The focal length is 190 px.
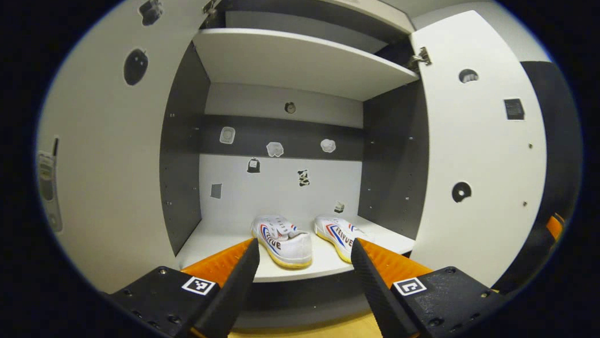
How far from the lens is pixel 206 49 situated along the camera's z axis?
0.261 metres

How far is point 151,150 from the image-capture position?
157mm

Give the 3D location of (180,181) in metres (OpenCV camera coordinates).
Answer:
(-0.233, 0.030, 0.301)

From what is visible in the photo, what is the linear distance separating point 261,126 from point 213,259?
16.16 inches

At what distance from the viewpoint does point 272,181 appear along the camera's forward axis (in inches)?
19.13

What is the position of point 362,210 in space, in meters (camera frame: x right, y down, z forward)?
(0.193, 0.150, 0.540)

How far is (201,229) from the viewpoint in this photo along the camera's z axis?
378mm

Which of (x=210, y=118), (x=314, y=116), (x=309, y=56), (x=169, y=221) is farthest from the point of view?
(x=314, y=116)

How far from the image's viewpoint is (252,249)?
132 millimetres

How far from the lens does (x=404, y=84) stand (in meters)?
0.370

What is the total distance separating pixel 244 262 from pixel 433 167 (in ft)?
1.194

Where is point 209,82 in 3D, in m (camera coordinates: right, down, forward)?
(-0.249, -0.261, 0.401)

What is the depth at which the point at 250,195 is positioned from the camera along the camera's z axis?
1.553ft

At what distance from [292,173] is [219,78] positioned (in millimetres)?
361

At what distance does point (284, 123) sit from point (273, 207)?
26.0cm

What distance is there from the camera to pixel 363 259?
0.112 metres

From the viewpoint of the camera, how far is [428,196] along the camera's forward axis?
0.302 metres

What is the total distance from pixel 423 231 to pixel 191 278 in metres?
0.394

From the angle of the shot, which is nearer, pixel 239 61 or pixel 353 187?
pixel 239 61

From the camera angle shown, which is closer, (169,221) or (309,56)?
(169,221)

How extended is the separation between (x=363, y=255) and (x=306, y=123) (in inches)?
17.12

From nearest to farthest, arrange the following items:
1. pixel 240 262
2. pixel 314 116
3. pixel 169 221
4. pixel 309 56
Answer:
1. pixel 240 262
2. pixel 169 221
3. pixel 309 56
4. pixel 314 116

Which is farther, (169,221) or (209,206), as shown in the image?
(209,206)
